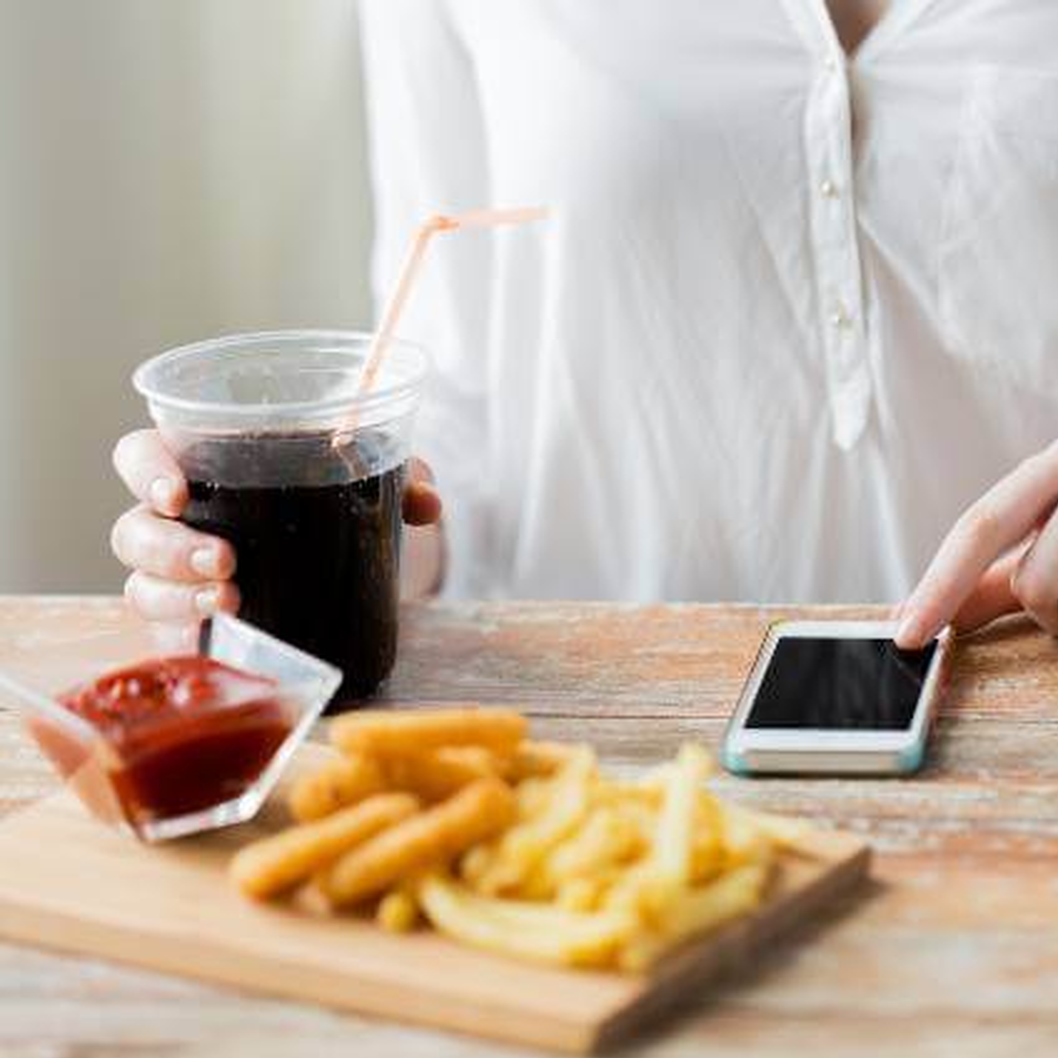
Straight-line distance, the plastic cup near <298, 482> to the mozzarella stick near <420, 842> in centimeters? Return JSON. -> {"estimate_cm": 18.7}
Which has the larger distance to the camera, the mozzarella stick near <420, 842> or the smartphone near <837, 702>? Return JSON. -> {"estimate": "smartphone"}
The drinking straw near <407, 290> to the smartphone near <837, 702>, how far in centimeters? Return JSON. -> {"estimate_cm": 20.3}
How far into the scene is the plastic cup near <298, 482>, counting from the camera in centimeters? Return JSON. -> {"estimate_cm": 103.8}
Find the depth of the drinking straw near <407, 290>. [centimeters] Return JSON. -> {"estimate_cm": 109.6}
